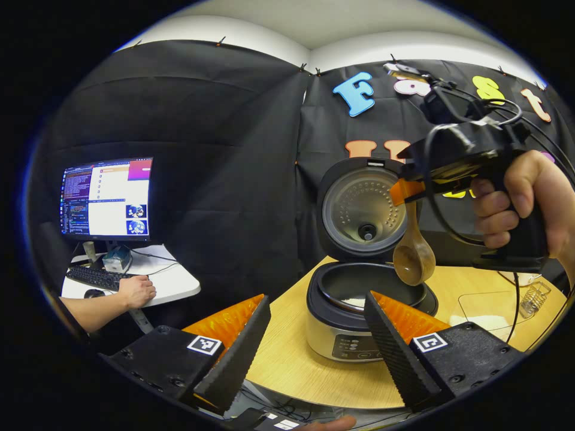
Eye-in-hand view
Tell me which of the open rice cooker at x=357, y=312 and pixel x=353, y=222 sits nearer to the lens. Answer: the open rice cooker at x=357, y=312
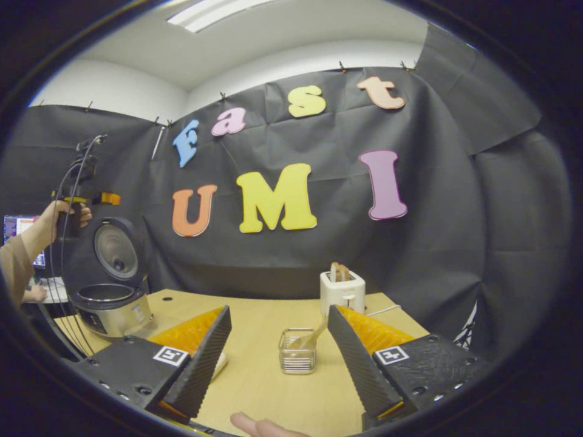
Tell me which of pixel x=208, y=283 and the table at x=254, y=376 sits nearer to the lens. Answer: the table at x=254, y=376
